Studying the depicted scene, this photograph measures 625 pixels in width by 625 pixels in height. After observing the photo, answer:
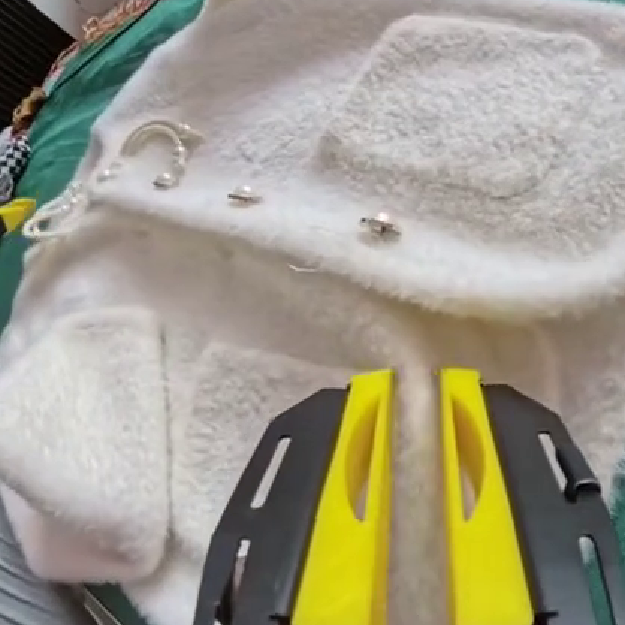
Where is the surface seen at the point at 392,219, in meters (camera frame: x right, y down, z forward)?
(0.048, -0.059, 0.258)

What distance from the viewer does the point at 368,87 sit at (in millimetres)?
307

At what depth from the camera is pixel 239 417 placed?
10.81 inches

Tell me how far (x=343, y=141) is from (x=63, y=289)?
34.0 centimetres

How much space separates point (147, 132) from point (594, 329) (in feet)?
1.575

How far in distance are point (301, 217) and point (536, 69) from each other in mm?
189

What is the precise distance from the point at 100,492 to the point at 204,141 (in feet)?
1.045

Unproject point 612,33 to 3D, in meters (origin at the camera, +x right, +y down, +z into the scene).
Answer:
(0.185, -0.204, 0.209)

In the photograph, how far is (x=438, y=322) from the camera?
0.217 metres

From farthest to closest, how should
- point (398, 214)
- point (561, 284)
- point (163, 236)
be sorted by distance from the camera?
point (163, 236) → point (398, 214) → point (561, 284)

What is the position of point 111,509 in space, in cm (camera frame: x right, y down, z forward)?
(-14.5, 12.5, 25.8)

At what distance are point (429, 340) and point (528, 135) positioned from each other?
142 mm

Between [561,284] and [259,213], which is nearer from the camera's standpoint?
[561,284]

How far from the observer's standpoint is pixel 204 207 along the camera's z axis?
0.338 meters

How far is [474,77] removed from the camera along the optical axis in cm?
26.2

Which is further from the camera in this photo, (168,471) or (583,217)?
(168,471)

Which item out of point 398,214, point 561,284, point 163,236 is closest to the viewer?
point 561,284

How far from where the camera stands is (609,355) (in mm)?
170

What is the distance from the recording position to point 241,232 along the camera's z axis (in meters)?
0.300

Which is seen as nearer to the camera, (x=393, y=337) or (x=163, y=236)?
(x=393, y=337)

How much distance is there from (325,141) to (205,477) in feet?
0.839

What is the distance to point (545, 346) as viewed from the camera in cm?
18.8

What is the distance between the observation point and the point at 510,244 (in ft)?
0.700
